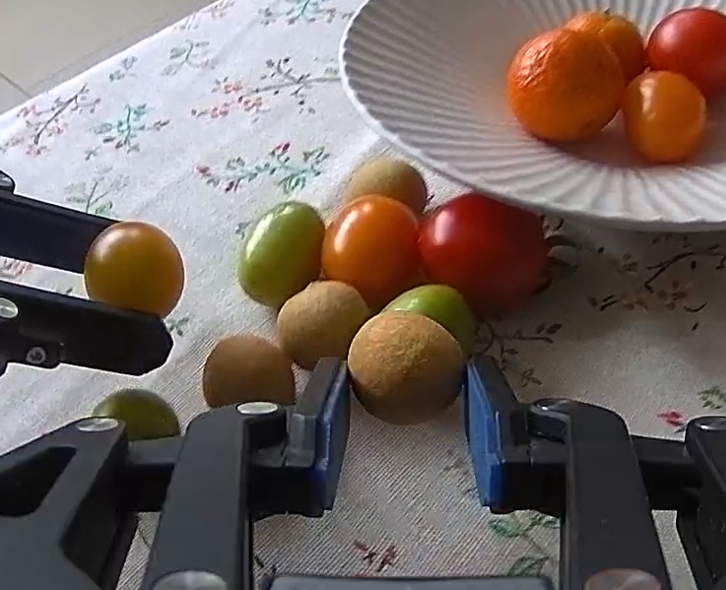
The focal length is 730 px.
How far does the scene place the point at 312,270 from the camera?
224mm

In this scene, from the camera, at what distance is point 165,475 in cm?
9.3

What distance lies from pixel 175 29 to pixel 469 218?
254 mm

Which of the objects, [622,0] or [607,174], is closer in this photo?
[607,174]

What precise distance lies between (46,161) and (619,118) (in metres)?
0.246

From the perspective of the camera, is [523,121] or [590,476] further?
[523,121]

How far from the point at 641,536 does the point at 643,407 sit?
0.429 feet

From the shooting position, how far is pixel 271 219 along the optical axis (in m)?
0.228

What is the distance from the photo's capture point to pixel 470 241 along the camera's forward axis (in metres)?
0.206

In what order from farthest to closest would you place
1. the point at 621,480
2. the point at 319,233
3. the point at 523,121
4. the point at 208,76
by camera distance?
the point at 208,76
the point at 523,121
the point at 319,233
the point at 621,480

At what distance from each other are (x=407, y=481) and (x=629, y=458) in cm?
10.6

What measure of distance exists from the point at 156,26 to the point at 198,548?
1211 millimetres

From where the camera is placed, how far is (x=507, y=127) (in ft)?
0.844

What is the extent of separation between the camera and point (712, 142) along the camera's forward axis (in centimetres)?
23.8

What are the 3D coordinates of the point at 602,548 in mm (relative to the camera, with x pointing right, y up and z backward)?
(22, -25, -65)

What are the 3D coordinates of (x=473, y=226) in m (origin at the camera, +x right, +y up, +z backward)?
(0.031, 0.020, -0.207)

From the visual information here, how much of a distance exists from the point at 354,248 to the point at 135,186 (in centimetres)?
11.8

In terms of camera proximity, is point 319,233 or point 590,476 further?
point 319,233

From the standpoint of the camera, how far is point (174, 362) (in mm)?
222

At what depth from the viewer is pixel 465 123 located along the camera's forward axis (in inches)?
9.66

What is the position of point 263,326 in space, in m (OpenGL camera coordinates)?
(-0.031, -0.010, -0.228)

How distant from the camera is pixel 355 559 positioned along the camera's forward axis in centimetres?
17.3

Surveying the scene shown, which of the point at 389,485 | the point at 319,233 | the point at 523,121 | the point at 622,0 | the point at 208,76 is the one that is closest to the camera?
the point at 389,485
